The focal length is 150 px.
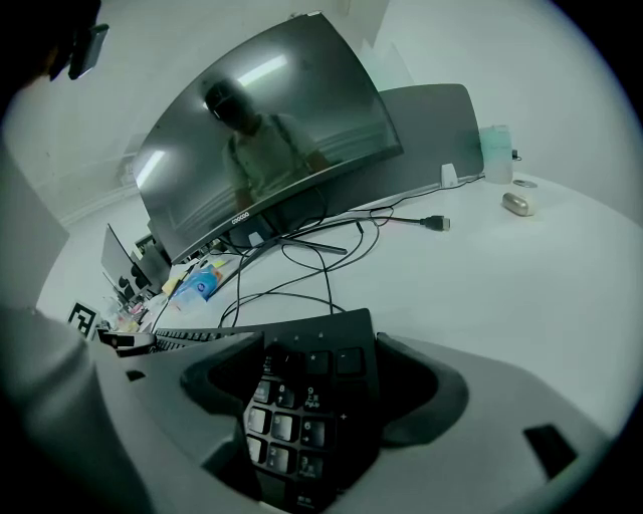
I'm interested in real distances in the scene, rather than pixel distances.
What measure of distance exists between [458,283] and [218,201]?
374mm

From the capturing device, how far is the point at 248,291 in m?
0.248

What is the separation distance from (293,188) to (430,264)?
0.724 ft

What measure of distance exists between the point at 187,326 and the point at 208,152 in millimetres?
346

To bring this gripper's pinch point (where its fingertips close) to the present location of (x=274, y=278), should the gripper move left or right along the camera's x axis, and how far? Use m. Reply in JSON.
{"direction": "left", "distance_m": 0.068}

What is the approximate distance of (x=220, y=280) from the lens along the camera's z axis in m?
0.370

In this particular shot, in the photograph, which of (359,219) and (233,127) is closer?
(233,127)

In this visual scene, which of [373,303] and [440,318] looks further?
[373,303]

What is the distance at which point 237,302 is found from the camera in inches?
9.11

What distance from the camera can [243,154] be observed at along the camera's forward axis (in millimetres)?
211

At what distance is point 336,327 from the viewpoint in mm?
106

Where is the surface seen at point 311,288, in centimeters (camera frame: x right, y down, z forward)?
(-0.9, 3.7, 18.9)

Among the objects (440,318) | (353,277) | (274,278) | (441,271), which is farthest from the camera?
(274,278)

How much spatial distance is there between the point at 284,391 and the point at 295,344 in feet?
0.112

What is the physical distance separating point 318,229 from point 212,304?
28.9 cm

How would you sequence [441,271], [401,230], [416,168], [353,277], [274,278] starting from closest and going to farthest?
[441,271]
[353,277]
[401,230]
[274,278]
[416,168]

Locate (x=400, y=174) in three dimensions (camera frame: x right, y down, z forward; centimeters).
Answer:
(18.3, -19.3, 29.2)

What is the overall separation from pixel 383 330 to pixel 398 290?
4.4 centimetres

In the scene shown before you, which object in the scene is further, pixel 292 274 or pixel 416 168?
pixel 416 168

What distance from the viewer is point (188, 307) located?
283mm

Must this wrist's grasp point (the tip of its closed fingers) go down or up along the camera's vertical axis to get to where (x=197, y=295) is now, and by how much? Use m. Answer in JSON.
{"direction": "down", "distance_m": 0.029}

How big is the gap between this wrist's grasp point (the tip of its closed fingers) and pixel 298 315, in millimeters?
57

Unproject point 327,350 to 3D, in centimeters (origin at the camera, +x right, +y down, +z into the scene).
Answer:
(0.5, 6.5, 9.7)

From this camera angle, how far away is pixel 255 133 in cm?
19.4

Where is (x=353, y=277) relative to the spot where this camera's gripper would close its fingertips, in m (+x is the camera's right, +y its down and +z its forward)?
(0.047, -0.031, 0.068)

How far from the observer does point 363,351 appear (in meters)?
0.092

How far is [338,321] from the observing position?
0.357 ft
